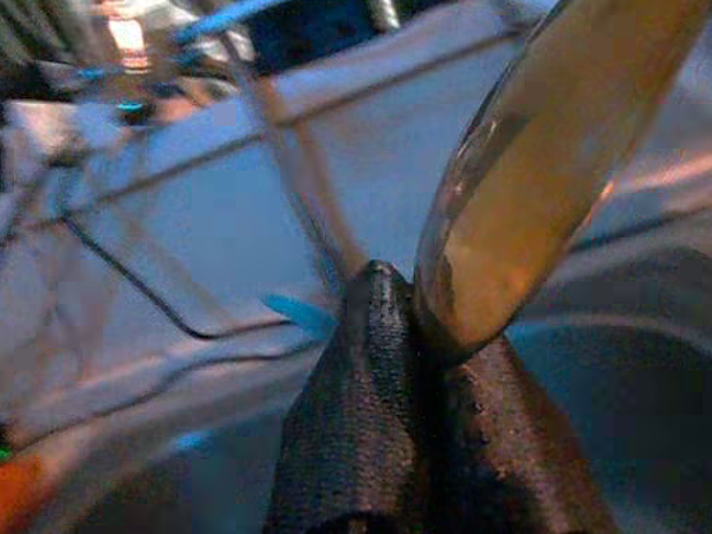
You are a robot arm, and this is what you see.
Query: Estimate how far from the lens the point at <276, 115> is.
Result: Approximately 17 inches.
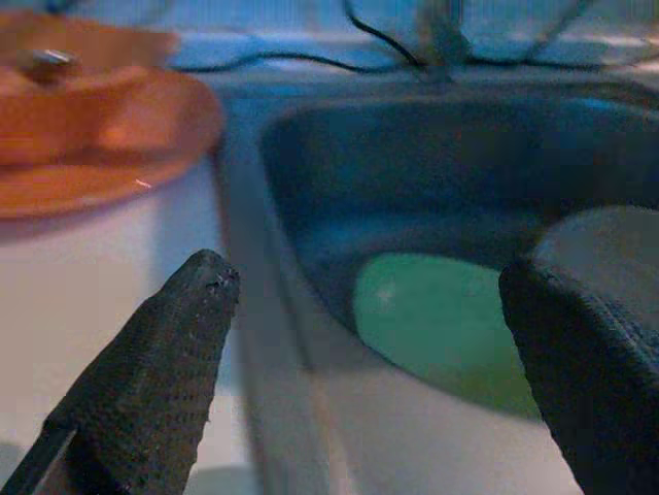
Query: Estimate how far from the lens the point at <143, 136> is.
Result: Approximately 12 inches.
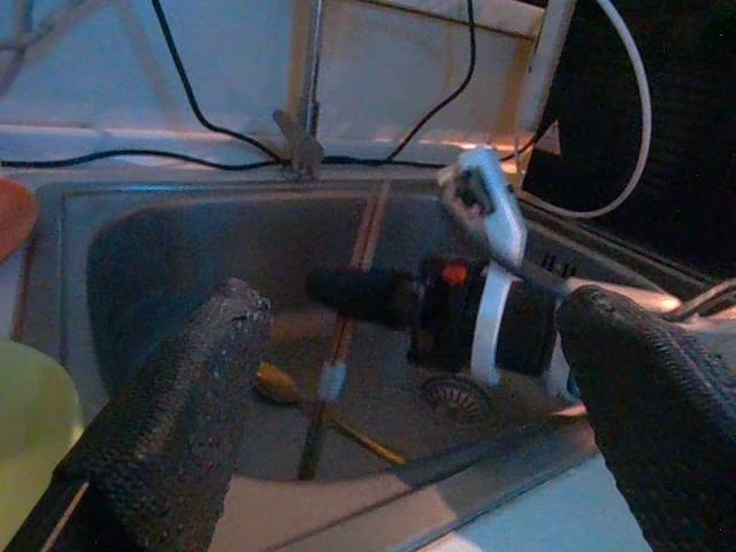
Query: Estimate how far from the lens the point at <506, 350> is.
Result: Approximately 9 inches.
